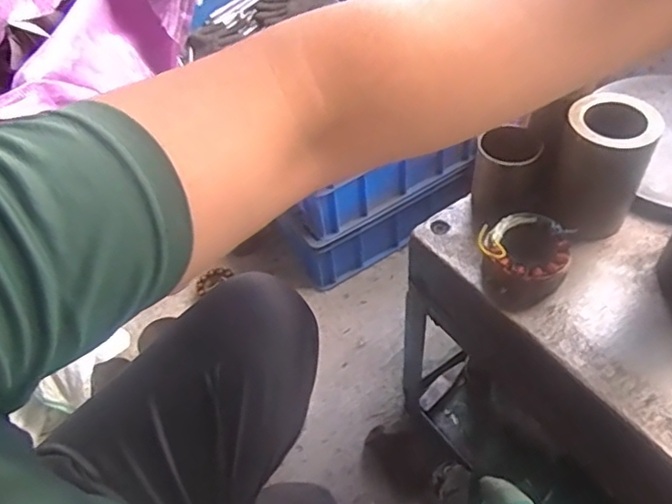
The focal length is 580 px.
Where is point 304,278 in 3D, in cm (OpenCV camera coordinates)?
(-6.5, 5.3, 119.0)

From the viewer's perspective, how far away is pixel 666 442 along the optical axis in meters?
0.505

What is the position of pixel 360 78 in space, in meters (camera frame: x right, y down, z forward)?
(0.012, -0.085, 0.284)

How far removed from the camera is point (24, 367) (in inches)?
9.26

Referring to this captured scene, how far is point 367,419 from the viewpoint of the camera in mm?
1010

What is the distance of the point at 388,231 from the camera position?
1.191 m

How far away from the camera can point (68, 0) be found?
792mm

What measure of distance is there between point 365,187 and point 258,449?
598mm

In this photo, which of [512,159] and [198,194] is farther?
[512,159]

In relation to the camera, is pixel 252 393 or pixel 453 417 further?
pixel 453 417

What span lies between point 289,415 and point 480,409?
52.6 cm

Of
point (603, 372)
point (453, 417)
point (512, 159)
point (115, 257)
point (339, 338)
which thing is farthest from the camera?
point (339, 338)

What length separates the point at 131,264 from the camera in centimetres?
24.9

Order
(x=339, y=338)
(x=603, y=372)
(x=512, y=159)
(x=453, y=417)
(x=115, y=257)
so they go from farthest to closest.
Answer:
1. (x=339, y=338)
2. (x=453, y=417)
3. (x=512, y=159)
4. (x=603, y=372)
5. (x=115, y=257)

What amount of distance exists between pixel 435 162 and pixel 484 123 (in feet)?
2.671

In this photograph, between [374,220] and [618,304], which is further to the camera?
[374,220]

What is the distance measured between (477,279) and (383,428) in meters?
0.427

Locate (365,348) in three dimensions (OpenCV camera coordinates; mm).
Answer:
(56, 183, 1102)

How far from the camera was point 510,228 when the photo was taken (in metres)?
0.628

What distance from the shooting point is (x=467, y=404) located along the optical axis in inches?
40.49

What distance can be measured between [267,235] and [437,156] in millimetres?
384

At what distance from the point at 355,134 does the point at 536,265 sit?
0.355 meters

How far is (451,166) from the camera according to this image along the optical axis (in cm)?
116.6
